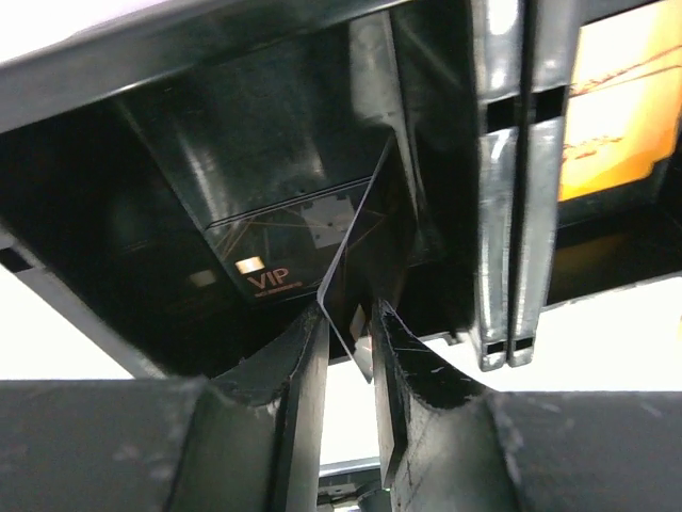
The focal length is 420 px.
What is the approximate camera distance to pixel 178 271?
160 millimetres

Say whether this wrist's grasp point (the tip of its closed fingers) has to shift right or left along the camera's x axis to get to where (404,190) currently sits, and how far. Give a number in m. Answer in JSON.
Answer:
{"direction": "right", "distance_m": 0.024}

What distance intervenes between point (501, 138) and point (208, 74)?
0.104 metres

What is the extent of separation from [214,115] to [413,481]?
13.8 centimetres

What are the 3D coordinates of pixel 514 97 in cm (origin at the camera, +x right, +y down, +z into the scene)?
(3.4, -3.2, 8.3)

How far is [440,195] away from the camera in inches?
5.61

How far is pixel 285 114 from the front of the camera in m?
0.157

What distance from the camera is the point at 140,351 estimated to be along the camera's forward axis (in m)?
0.124

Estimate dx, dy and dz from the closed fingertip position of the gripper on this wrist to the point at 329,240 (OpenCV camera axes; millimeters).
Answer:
(-9, -27, 52)

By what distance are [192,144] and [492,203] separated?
0.115 m

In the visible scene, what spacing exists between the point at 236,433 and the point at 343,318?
3.40 inches

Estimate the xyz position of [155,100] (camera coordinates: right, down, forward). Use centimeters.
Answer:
(-6.7, -5.5, 14.5)

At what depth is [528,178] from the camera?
3.78 inches

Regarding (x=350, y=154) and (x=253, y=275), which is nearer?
(x=350, y=154)

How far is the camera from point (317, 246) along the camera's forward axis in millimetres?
203

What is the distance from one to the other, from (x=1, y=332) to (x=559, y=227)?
30.1 cm

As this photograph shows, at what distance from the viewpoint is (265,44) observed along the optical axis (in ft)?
0.234

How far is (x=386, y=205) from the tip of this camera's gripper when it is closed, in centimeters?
4.5

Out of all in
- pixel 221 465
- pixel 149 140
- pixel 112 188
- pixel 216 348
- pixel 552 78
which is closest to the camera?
pixel 221 465

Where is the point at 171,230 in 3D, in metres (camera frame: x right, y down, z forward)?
(-0.068, -0.010, 0.161)

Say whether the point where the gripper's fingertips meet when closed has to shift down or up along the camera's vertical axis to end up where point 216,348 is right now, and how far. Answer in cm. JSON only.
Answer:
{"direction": "down", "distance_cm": 2.0}

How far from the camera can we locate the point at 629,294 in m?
0.270

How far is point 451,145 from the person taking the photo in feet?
0.360

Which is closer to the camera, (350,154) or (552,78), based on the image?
(552,78)

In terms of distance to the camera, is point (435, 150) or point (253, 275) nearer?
point (435, 150)

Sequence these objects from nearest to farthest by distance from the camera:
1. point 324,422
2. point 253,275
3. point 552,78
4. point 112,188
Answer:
point 552,78
point 112,188
point 253,275
point 324,422

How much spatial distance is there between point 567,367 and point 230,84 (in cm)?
32.0
